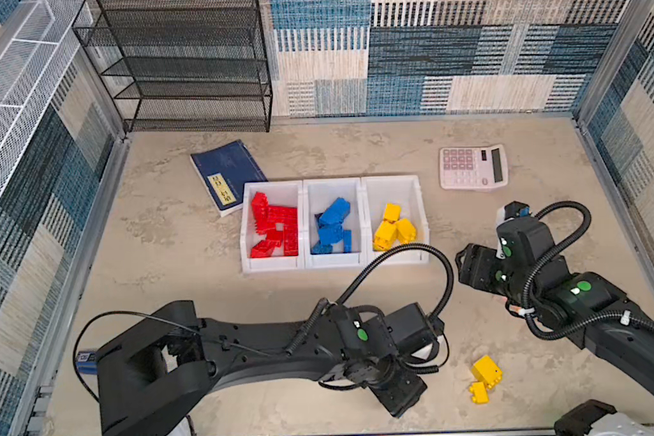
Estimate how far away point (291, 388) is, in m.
0.83
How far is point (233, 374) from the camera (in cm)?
46.8
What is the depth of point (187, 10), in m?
1.02
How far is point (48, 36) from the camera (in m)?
0.91
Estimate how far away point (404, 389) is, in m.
0.70
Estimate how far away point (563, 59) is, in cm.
114.1
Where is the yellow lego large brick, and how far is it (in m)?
(490, 374), 0.815 m
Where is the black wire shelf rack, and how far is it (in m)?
(171, 58), 1.114 m
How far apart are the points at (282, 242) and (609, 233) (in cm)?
68.8
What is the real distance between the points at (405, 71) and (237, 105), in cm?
42.5
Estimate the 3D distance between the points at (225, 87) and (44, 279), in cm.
56.6
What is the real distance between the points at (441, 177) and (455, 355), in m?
0.40
